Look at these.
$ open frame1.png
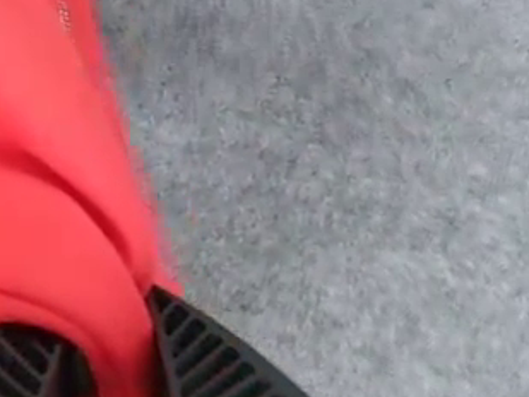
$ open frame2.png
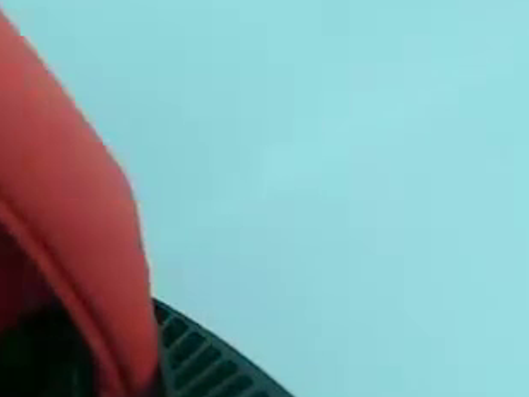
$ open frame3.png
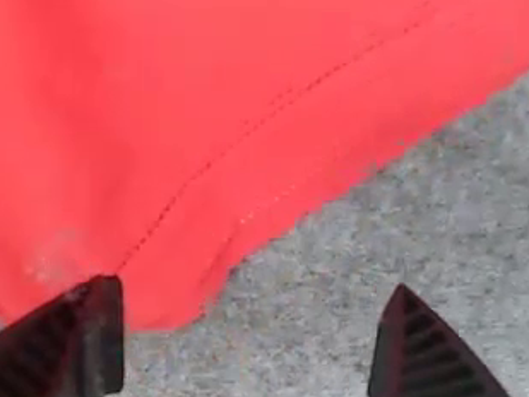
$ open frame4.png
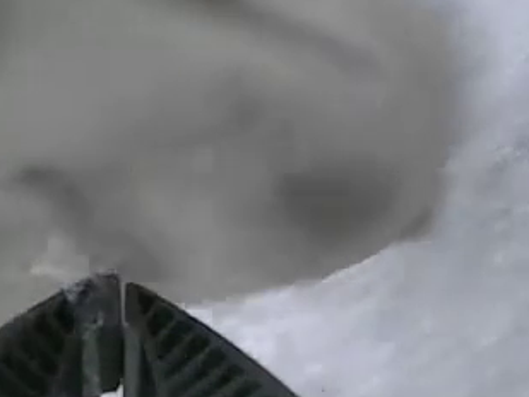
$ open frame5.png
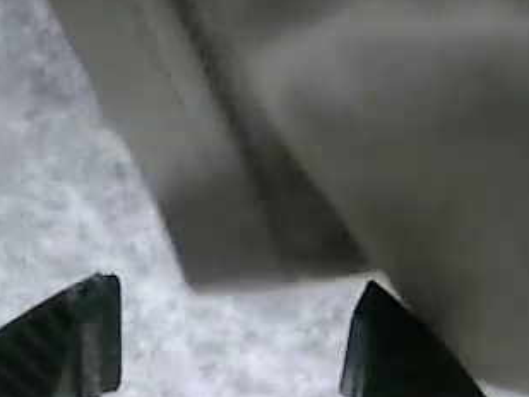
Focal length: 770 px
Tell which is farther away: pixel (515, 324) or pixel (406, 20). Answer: pixel (515, 324)
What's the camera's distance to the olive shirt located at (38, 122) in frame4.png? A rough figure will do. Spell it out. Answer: one hundred seventy-two millimetres
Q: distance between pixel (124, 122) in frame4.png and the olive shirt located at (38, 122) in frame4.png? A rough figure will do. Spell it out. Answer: twenty millimetres
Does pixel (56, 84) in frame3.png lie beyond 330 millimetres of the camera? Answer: no
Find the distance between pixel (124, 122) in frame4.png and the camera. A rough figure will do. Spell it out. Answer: one hundred seventy-five millimetres
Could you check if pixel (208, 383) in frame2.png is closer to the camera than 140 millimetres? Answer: yes
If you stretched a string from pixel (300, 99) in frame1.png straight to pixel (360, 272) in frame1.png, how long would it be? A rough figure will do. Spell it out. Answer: eighty-two millimetres
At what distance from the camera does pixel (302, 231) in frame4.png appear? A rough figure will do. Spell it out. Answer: one hundred ninety-two millimetres
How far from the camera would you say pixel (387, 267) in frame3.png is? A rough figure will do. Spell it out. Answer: two hundred eleven millimetres
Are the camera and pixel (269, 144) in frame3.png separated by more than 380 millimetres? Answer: no
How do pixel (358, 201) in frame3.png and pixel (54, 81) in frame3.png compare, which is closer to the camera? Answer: pixel (54, 81) in frame3.png
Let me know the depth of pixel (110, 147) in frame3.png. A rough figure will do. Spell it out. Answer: one hundred eighty-two millimetres
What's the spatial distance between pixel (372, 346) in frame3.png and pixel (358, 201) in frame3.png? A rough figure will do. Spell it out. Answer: forty-seven millimetres
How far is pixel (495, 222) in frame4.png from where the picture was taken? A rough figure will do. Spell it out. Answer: two hundred one millimetres
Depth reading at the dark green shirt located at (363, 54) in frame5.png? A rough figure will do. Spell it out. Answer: one hundred three millimetres
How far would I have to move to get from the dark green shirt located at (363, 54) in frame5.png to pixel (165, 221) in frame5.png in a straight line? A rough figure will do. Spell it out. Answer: forty-seven millimetres
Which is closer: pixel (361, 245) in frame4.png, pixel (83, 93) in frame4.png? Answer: pixel (83, 93) in frame4.png
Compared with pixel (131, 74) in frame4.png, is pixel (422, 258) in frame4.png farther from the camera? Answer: yes
